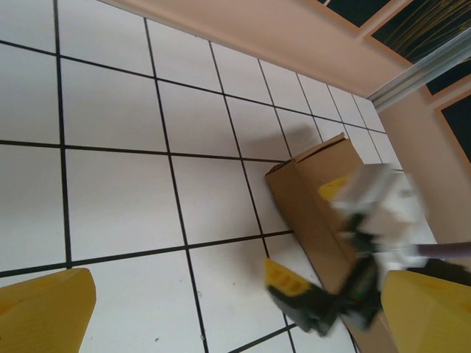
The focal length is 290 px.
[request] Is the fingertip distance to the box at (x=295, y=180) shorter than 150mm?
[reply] No.
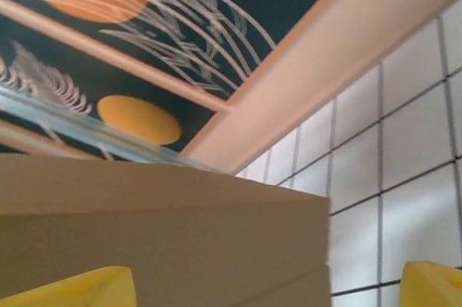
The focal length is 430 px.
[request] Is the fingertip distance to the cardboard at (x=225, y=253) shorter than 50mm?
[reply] No.
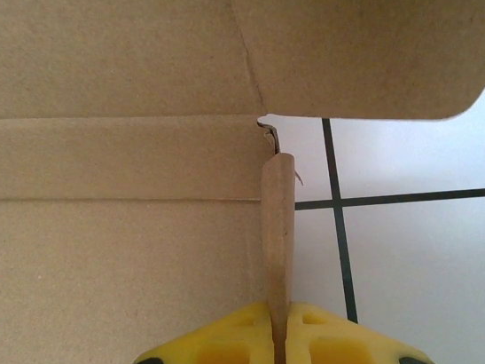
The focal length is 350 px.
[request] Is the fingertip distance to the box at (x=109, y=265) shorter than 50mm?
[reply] No.
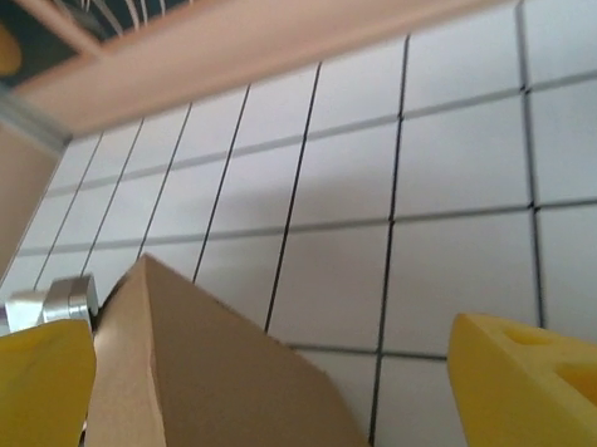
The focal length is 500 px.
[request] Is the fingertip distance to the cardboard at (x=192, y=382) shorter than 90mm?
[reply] No.
